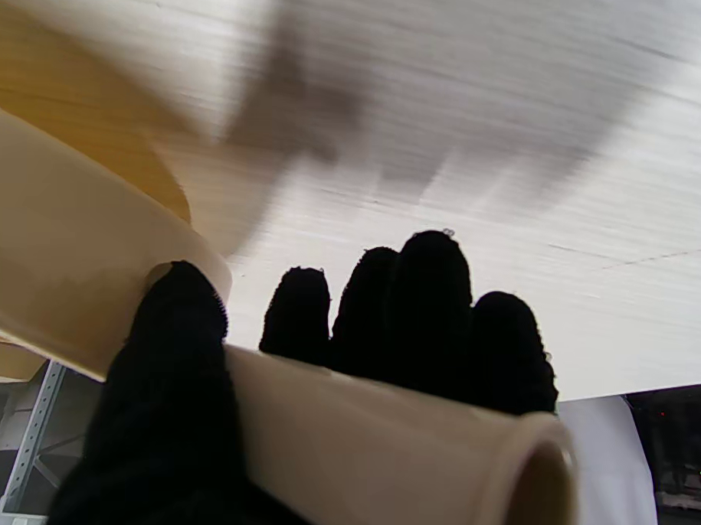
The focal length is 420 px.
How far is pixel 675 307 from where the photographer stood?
22.1cm

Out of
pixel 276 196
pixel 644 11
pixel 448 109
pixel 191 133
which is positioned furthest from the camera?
pixel 276 196

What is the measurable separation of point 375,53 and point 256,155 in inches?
2.37

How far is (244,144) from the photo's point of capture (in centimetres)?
14.4

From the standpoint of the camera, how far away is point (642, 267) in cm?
18.6

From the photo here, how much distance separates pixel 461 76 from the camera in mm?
107

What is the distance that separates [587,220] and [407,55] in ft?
0.325

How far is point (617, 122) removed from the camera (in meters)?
0.114

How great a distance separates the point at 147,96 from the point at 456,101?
0.303 ft

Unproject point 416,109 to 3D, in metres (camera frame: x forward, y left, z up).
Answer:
(0.120, -0.019, 0.044)

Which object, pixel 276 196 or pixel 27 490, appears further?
pixel 27 490

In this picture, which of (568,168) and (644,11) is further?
(568,168)

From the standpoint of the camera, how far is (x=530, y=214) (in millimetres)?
159

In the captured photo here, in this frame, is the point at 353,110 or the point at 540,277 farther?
the point at 540,277

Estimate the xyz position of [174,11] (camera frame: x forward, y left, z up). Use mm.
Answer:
(102, 42, 60)

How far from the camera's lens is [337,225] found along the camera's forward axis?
0.614 ft

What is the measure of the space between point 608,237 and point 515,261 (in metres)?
0.041

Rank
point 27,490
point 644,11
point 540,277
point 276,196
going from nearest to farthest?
1. point 644,11
2. point 276,196
3. point 540,277
4. point 27,490

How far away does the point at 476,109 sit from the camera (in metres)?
0.117

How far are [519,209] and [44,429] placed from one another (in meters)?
0.783

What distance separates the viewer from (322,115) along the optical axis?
12.7 cm

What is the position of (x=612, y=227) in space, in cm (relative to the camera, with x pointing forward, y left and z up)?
(16.1, -10.2, 1.3)

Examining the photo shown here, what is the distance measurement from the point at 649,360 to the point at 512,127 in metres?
0.294
